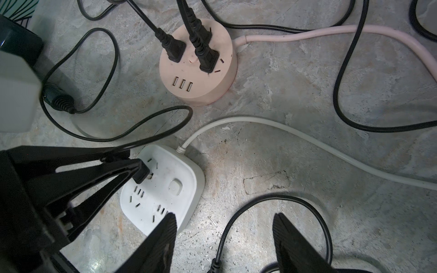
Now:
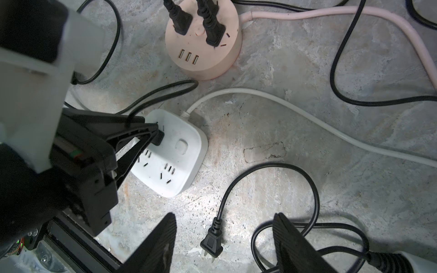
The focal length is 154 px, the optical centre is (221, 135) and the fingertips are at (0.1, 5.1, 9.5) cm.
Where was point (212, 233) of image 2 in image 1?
out of view
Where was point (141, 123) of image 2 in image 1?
[121, 162]
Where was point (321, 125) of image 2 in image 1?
[328, 151]
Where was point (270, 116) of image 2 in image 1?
[270, 142]
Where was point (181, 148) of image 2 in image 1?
[175, 189]
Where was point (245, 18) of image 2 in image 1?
[240, 43]
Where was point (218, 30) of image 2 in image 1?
[211, 57]
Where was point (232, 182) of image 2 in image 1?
[232, 216]
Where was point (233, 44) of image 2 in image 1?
[228, 69]
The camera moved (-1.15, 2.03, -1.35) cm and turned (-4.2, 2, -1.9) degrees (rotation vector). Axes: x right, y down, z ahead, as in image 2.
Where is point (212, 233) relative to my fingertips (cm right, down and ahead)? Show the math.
In image 1: out of view, so can't triangulate
Depth by eye ≈ 19.8 cm
Right of the camera ≈ -1.2 cm
Down from the camera ≈ 11.8 cm
From the fingertips = (right, down, depth) − fingertips = (-1.2, 11.8, 19.8) − (0.1, 5.1, 9.5) = (-1.3, 6.7, 10.3) cm
Is that point where the fingertips would close? no
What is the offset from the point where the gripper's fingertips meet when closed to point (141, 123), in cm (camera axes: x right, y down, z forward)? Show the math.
In image 1: (121, 162)
Lens distortion: small, but non-square pixels can throw off triangulation
Depth by eye ≈ 17.1 cm
Right of the camera ≈ -9.0 cm
Down from the camera ≈ -1.2 cm
From the fingertips = (right, down, depth) − fingertips = (-9.0, -1.2, 17.1) − (0.1, 5.1, 9.5) = (-9.1, -6.3, 7.6) cm
Is that point where the fingertips would close? no
